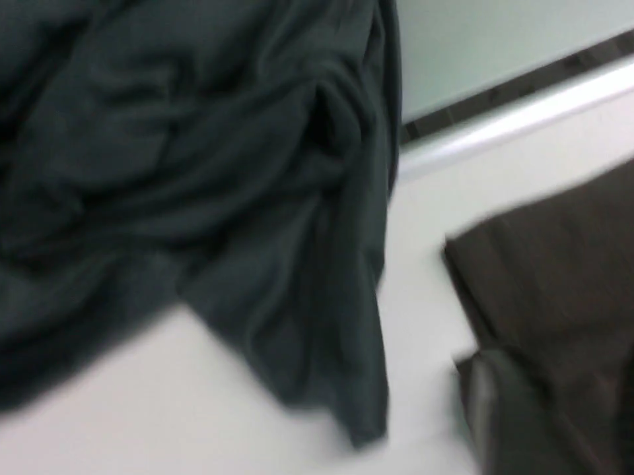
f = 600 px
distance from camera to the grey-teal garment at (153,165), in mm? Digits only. 185
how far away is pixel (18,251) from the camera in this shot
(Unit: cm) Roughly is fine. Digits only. 19
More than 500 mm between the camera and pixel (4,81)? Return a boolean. False
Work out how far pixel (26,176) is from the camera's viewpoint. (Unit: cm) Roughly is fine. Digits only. 19
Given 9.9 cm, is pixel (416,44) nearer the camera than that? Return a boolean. False
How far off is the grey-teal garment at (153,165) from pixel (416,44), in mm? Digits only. 104
